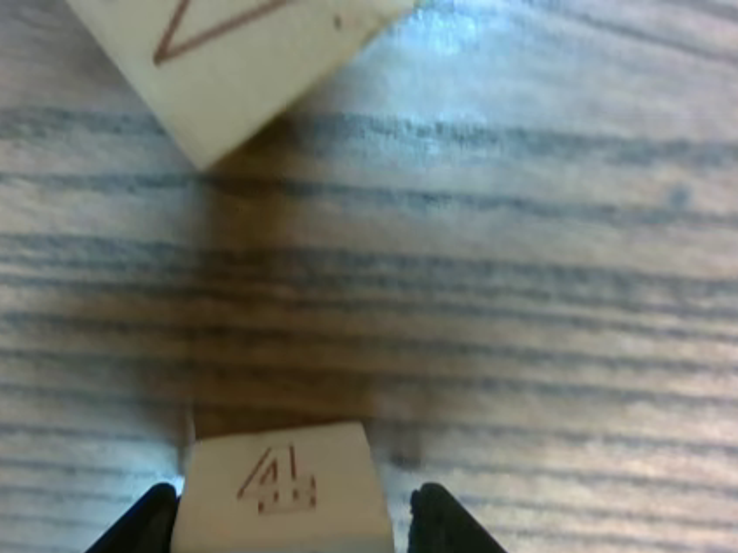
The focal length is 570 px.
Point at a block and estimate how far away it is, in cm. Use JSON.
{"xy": [283, 539], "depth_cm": 7.6}
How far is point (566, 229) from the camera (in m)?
0.09
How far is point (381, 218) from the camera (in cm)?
9.1
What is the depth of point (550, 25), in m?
0.08
